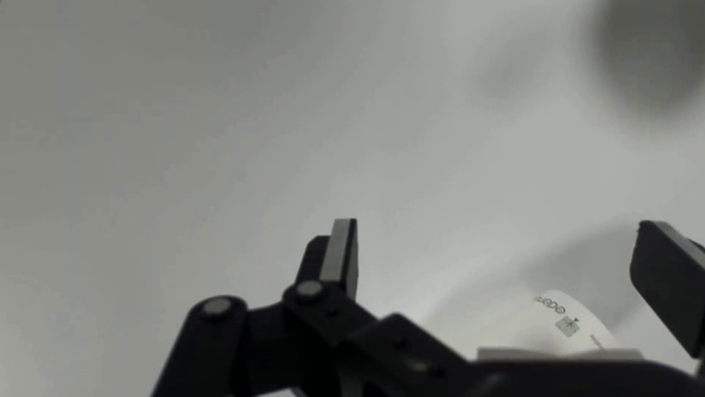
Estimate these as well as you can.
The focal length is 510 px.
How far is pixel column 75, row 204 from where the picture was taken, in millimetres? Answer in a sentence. Relative to the camera, pixel column 75, row 204 sits at a depth of 225 mm.
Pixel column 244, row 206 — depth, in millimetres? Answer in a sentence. The z-distance from the camera to pixel column 244, row 206 is 232 mm.
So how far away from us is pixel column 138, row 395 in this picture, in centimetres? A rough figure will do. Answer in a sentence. Pixel column 138, row 395 is at a depth of 24 cm.
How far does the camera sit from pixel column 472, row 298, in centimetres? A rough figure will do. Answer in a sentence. Pixel column 472, row 298 has a depth from the camera of 25 cm.
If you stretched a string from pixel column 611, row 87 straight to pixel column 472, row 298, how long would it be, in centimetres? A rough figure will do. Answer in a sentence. The straight-line distance between pixel column 611, row 87 and pixel column 472, row 298 is 13 cm.
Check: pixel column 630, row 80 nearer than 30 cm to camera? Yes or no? yes
